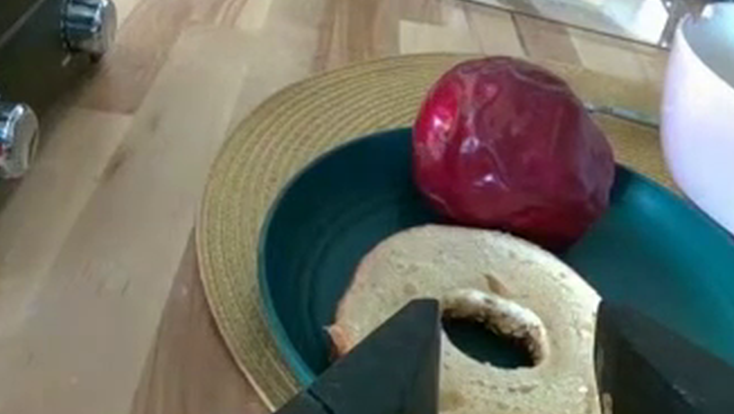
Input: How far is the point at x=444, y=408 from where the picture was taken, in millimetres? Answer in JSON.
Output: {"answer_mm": 216}
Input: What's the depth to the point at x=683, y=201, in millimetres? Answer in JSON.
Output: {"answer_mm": 312}
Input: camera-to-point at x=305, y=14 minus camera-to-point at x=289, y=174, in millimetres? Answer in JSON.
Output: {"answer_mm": 157}
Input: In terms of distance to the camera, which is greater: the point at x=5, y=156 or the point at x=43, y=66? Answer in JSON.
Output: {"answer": "point at x=43, y=66"}
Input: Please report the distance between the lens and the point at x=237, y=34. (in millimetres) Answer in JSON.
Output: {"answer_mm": 464}
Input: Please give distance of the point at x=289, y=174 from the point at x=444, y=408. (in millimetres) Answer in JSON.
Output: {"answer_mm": 163}
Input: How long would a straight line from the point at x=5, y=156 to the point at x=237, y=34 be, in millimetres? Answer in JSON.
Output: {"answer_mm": 219}
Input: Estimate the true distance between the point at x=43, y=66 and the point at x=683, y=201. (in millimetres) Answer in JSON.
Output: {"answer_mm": 284}
